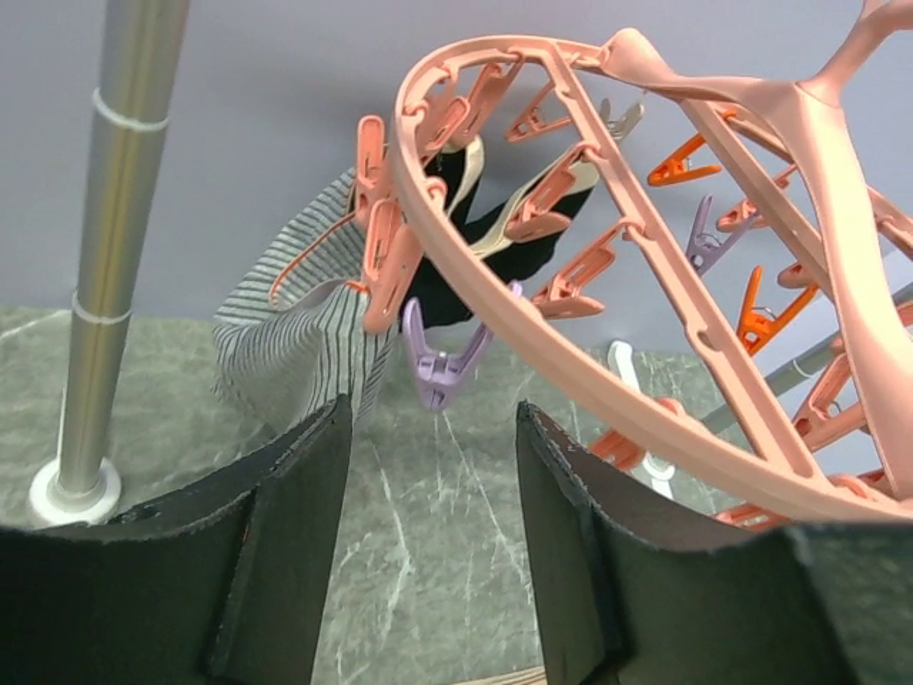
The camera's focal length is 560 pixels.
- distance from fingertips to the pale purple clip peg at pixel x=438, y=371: 2.7 inches
